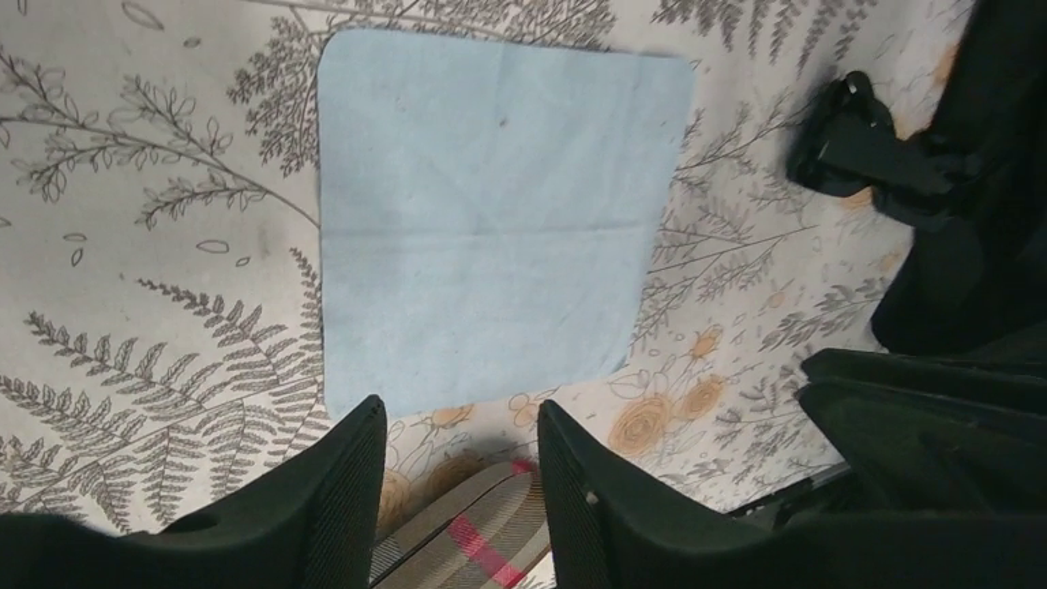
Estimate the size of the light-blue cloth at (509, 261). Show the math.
Actual size: about 13.4 cm
Edge pixels: (504, 43), (512, 392)
Apparent size = sqrt((512 - 504)^2 + (392 - 43)^2) = 349 px
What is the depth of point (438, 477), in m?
0.26
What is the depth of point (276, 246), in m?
0.18
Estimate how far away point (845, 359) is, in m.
0.20
